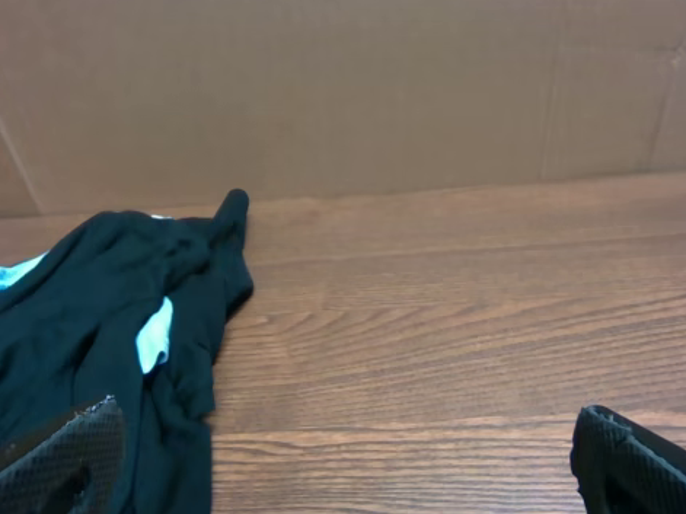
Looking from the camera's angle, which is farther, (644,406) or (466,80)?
(466,80)

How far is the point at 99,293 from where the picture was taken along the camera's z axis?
0.403m

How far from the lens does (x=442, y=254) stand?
47.2cm

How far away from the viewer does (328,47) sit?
1.724ft

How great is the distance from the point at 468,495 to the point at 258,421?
137 mm

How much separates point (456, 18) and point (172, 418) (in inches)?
18.86

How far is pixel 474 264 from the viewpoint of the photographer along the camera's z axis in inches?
17.74

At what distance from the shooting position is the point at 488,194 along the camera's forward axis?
58.5 centimetres

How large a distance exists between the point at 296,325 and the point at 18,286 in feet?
0.861

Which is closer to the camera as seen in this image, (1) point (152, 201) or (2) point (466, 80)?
(2) point (466, 80)

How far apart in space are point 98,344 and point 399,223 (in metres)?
0.334

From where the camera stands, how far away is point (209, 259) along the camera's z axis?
435 millimetres

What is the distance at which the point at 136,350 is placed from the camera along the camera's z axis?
29.8 centimetres

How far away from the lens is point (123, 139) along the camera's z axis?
0.586 m

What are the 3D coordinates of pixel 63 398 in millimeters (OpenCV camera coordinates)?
(-173, 87, 293)

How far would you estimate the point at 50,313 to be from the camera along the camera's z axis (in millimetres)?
371

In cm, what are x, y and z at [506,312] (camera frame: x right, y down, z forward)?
(13.3, 4.5, 38.3)

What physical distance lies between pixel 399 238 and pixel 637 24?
358 mm

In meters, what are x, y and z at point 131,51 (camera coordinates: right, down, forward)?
(-0.236, -0.230, 0.530)

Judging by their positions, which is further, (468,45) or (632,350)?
(468,45)

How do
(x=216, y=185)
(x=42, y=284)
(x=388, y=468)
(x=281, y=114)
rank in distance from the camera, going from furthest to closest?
(x=216, y=185)
(x=281, y=114)
(x=42, y=284)
(x=388, y=468)

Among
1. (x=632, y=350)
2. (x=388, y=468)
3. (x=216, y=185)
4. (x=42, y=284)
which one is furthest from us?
(x=216, y=185)

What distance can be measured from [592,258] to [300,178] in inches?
13.78
